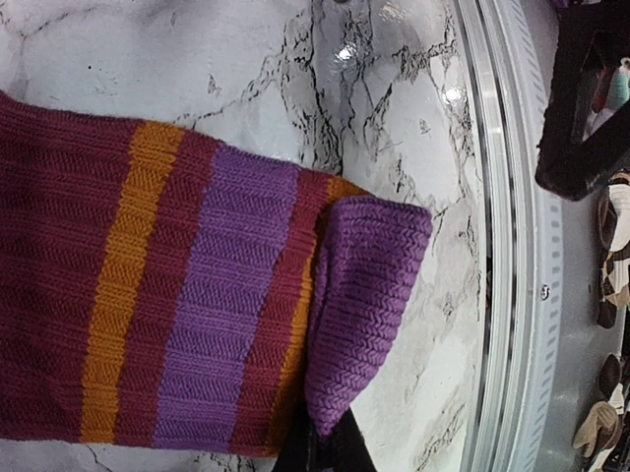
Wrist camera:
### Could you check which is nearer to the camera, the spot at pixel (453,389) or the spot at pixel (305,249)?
the spot at pixel (305,249)

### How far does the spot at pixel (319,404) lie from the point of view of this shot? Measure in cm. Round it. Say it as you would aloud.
eight centimetres

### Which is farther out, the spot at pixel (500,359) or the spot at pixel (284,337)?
the spot at pixel (500,359)

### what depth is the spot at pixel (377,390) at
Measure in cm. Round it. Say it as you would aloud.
eleven centimetres

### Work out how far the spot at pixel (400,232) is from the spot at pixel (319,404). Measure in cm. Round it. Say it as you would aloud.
five centimetres

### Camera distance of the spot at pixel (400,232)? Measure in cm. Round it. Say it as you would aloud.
nine centimetres

